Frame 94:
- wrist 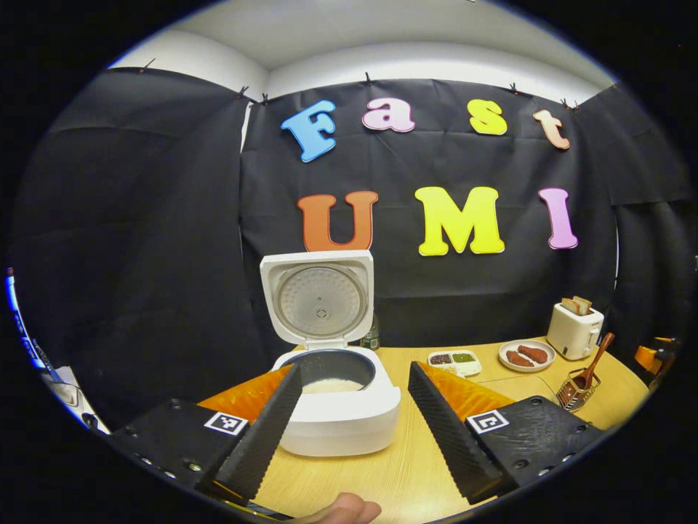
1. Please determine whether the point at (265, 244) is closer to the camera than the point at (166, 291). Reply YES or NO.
NO
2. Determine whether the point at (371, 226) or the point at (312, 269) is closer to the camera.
Looks like the point at (312, 269).
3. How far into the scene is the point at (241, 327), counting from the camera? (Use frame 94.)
Close to 33 inches.
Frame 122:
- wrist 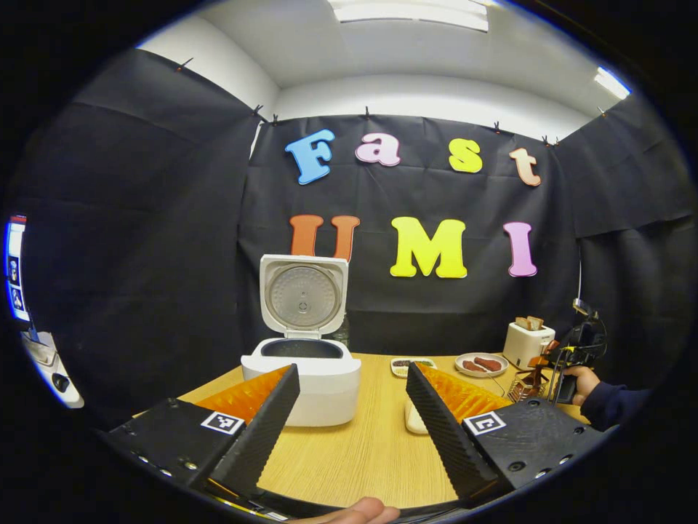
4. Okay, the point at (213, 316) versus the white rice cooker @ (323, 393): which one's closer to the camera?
The white rice cooker @ (323, 393), by the look of it.
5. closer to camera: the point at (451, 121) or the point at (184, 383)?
The point at (184, 383), it seems.
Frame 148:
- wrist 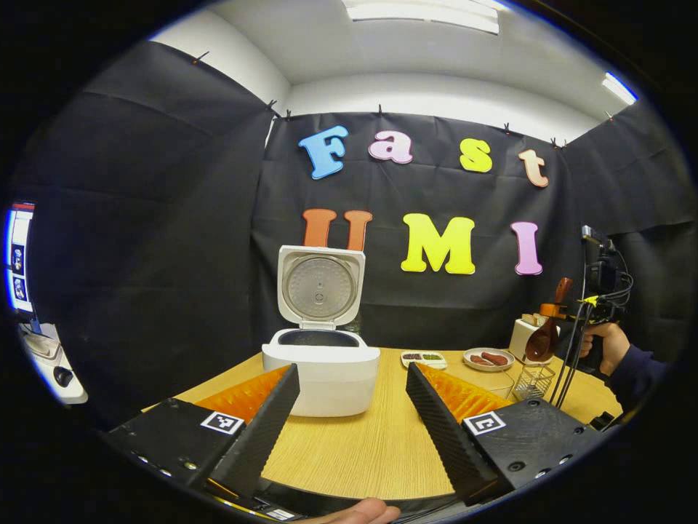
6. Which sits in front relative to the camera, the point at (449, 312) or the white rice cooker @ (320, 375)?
It looks like the white rice cooker @ (320, 375) is nearer.
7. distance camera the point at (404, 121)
39 inches from the camera.
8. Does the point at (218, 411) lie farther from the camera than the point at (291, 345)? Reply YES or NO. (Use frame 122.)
NO
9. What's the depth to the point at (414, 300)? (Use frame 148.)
Somewhere near 36 inches.
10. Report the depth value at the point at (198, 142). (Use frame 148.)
Its depth is about 26 inches.
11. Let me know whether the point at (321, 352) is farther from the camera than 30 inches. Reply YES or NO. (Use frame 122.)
NO
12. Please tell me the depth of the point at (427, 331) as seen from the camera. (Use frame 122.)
The point at (427, 331) sits about 35 inches away.
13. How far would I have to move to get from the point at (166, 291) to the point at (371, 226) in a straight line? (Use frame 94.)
Around 30 inches, point to point.
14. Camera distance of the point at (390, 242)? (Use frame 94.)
Close to 32 inches.
